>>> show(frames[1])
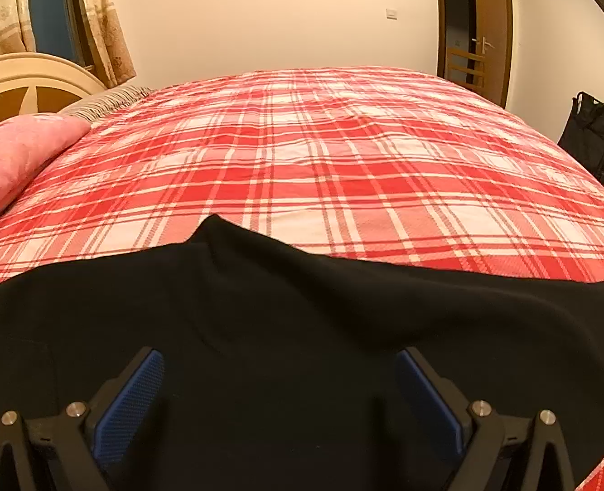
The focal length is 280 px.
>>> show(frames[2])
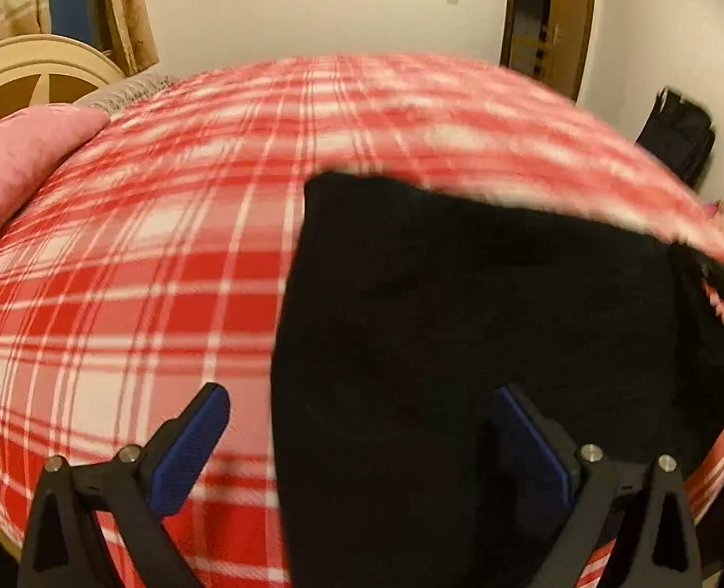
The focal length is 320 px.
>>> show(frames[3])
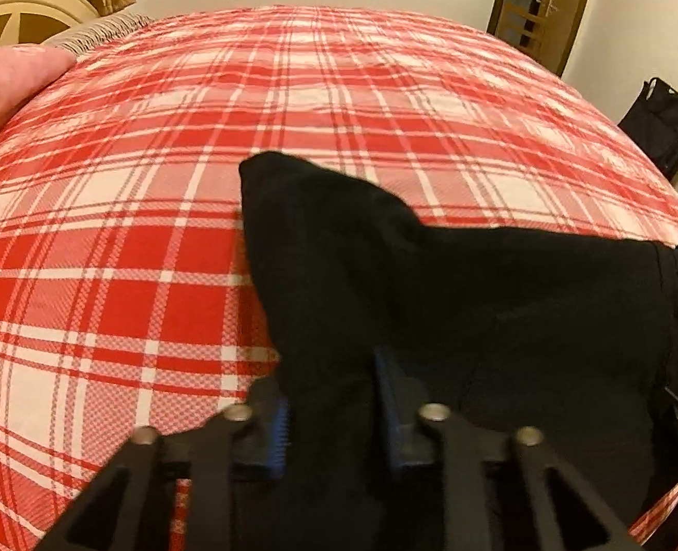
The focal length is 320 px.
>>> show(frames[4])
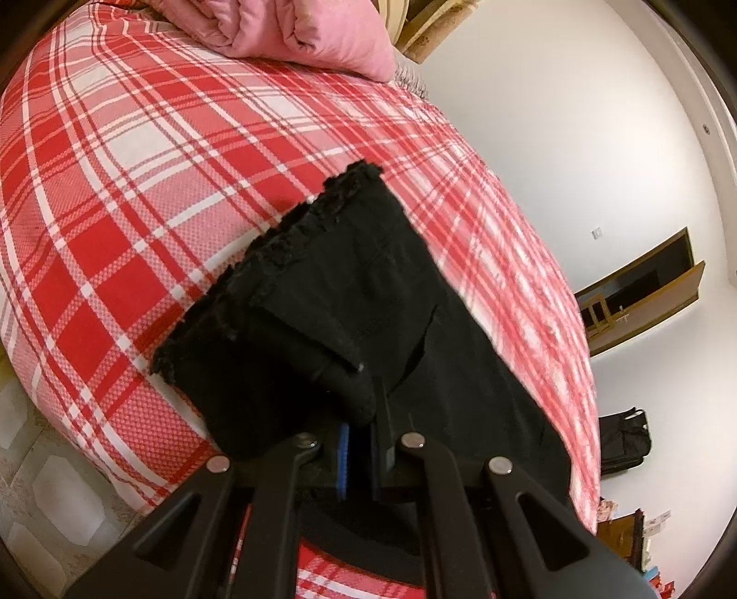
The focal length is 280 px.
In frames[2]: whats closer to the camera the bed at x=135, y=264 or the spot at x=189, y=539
spot at x=189, y=539
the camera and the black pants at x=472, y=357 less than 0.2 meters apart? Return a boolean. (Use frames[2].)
true
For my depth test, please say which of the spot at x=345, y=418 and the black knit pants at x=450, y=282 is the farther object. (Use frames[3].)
black knit pants at x=450, y=282
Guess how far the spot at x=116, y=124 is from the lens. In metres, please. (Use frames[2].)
0.56
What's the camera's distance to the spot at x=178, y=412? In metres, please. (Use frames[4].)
0.11
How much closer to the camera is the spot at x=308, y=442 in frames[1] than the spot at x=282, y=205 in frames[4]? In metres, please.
0.08
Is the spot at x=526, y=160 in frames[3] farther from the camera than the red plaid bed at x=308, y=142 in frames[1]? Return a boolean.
false
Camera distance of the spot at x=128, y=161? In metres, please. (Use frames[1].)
0.38
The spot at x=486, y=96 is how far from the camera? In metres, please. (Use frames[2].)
0.56
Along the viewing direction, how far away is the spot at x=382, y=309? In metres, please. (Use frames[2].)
0.15
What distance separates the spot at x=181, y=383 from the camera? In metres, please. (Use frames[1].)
0.12
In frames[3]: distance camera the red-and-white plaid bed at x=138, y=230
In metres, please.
0.17
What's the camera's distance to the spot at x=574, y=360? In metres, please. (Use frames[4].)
0.65
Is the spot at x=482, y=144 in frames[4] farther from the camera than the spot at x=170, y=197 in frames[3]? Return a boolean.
true
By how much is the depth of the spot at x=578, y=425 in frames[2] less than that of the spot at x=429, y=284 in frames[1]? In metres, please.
0.04
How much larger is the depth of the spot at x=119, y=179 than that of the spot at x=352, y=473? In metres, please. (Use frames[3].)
0.11
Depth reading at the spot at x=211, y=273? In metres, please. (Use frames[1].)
0.16
